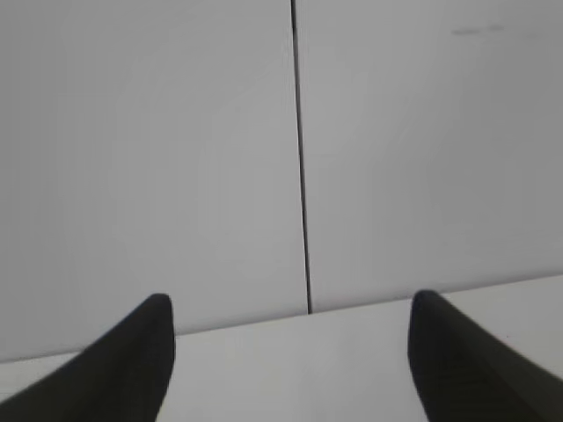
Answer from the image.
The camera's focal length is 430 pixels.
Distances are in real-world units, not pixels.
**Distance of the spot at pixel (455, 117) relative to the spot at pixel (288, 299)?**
Around 21.4 cm, point to point.

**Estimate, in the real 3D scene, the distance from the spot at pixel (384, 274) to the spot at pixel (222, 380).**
Straight line: 17.6 cm.

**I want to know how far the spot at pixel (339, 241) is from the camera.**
Roughly 38.8 cm.

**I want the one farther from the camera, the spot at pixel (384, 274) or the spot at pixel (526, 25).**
Looks like the spot at pixel (384, 274).

